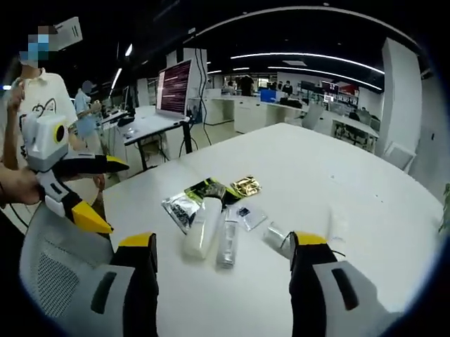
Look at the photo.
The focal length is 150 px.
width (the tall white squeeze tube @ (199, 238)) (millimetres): 41
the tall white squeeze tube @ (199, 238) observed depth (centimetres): 21.7
